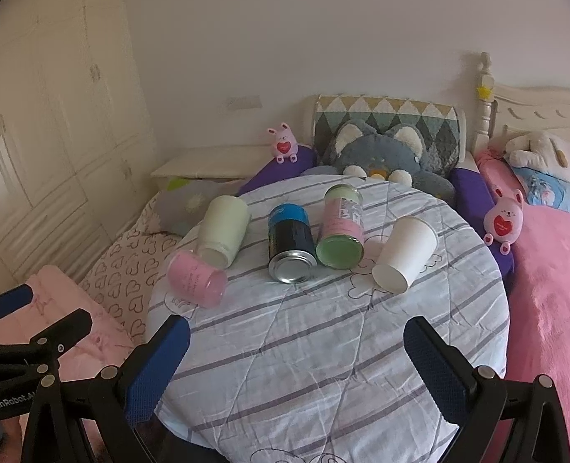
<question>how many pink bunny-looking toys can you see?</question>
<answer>two of them</answer>
<question>Can you tell how far the spot at (379, 153) is from the camera?</question>
<answer>It's roughly 91.9 centimetres from the lens.</answer>
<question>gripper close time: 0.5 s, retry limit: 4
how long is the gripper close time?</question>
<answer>the gripper close time is 0.5 s.</answer>
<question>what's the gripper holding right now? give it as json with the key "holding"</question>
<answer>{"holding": null}</answer>
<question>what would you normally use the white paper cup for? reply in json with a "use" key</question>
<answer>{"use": "holding drinks"}</answer>
